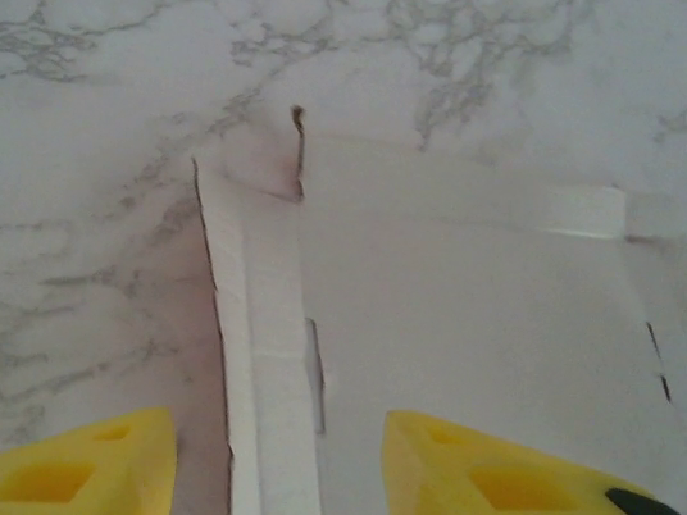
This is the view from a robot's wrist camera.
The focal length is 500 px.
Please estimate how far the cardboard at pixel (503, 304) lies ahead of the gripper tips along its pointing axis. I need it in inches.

roughly 4.7 in

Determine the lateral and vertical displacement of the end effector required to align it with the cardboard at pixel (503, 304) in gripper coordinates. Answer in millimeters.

97 mm to the right, then 45 mm down

